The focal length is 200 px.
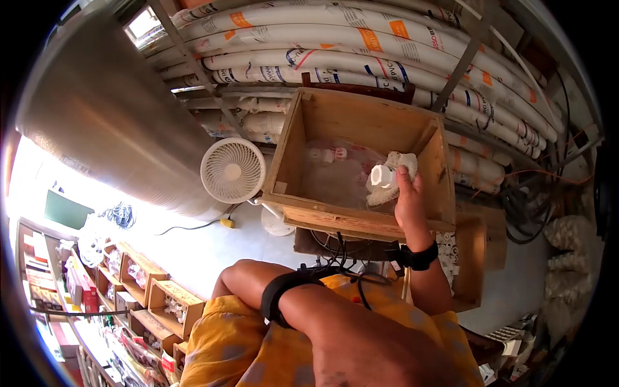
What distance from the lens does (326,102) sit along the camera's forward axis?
493mm

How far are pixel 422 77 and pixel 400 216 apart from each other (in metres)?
0.599

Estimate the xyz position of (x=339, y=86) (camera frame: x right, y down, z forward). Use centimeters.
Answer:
(10.8, -36.1, 61.4)

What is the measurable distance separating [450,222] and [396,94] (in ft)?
1.602

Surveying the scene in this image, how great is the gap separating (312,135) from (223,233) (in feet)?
3.557

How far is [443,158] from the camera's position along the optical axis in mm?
398

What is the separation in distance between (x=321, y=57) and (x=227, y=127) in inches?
33.23

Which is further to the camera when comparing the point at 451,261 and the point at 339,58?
the point at 451,261

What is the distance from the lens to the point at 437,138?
0.427 meters

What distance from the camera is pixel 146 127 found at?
2.127 ft

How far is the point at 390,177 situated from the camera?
32.6cm

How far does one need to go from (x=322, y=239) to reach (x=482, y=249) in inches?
29.28

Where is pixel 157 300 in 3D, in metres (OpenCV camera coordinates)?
(-1.117, 0.809, 0.984)

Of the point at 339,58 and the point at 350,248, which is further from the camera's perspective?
the point at 350,248

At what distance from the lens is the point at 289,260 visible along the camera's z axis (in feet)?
4.221

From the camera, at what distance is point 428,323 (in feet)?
0.636

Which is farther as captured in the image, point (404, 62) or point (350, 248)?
point (350, 248)

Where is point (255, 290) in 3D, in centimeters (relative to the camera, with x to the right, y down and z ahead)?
(-5.9, 11.1, 19.7)

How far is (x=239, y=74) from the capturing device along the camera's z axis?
0.720 metres

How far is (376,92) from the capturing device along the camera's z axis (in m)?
0.607

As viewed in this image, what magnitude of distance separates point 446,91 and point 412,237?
568 millimetres
